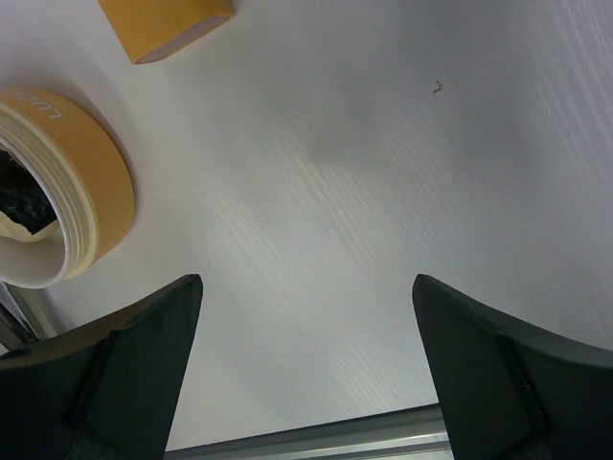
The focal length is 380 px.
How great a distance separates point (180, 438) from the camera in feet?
1.27

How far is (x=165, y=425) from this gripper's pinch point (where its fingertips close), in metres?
0.07

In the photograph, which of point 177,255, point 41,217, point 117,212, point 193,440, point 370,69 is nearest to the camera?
point 370,69

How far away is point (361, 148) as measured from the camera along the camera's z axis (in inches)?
7.44

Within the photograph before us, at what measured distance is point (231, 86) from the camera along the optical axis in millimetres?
192

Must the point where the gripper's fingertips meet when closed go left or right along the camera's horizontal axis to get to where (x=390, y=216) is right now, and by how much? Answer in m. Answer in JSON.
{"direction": "right", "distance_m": 0.045}

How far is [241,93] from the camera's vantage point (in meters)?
0.19

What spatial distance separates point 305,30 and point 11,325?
383 millimetres

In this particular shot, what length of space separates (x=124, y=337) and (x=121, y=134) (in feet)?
0.58

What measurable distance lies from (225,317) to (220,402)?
0.11 metres

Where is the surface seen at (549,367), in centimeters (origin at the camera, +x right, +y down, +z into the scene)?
(4.2, 2.4, 6.6)

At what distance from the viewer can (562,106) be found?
0.16 m

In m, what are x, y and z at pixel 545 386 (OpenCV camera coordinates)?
(0.042, 0.028, 0.067)

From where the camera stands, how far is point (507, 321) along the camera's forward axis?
9.4 cm

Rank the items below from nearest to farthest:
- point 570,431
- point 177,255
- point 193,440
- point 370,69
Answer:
point 570,431, point 370,69, point 177,255, point 193,440

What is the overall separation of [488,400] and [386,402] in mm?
205

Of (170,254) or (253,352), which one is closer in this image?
(170,254)

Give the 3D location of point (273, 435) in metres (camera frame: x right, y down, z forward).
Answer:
(-0.034, 0.183, 0.339)

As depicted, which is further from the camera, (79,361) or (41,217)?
(41,217)

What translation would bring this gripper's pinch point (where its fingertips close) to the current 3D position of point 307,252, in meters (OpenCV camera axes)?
(0.000, -0.008, 0.080)

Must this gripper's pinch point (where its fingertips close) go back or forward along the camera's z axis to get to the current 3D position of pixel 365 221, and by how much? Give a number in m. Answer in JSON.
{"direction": "forward", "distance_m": 0.059}

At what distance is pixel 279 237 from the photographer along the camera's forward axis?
0.751 feet

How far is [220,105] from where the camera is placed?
0.20 meters

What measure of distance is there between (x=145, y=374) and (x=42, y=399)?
0.04 m

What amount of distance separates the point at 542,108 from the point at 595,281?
9.4cm

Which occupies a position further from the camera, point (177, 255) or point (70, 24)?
point (177, 255)

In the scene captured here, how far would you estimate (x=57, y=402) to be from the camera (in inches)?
2.54
